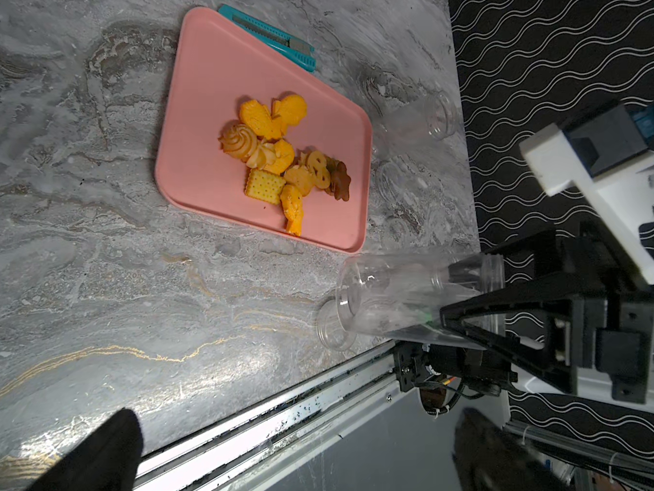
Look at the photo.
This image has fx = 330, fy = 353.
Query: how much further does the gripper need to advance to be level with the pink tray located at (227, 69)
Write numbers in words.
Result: thirty-seven centimetres
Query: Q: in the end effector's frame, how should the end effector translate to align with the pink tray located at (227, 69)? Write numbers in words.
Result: left: eight centimetres, up: nine centimetres
